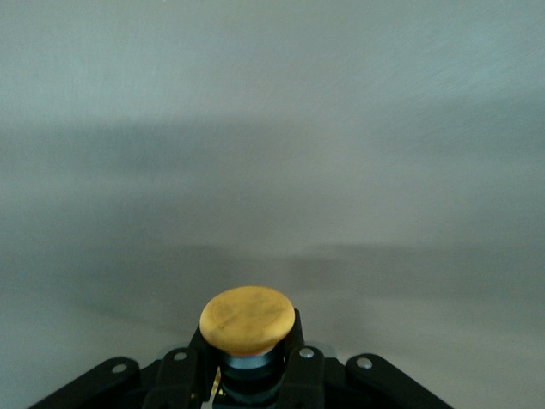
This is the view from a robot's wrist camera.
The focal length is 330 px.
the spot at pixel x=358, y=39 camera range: 6.9 in
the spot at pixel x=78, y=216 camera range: 8.9 in
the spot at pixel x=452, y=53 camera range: 6.7 in
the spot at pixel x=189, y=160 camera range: 8.1 in
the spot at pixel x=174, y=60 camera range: 7.5 in
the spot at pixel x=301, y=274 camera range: 8.5 in
